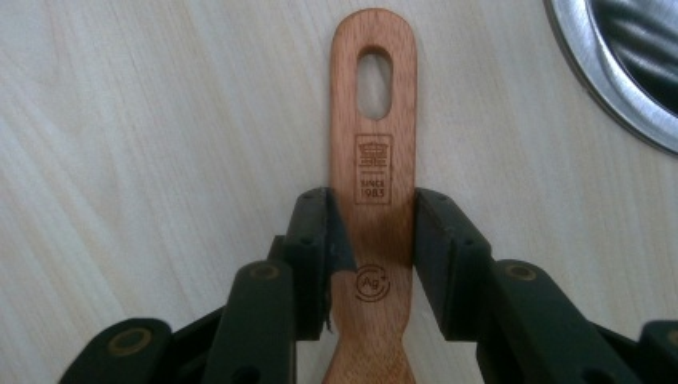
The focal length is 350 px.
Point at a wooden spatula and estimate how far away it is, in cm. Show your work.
Position in the image: (373, 143)
Edge pixels: (336, 196), (413, 197)
Size in pixels = sqrt((413 - 336)^2 + (197 - 196)^2) = 77 px
Physical size ≈ 1.9 cm
Distance from the camera = focal length * physical size / size in pixels = 350 * 1.9 / 77 = 8.6 cm
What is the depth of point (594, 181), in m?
0.112
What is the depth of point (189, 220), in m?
0.116
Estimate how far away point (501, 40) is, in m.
0.105
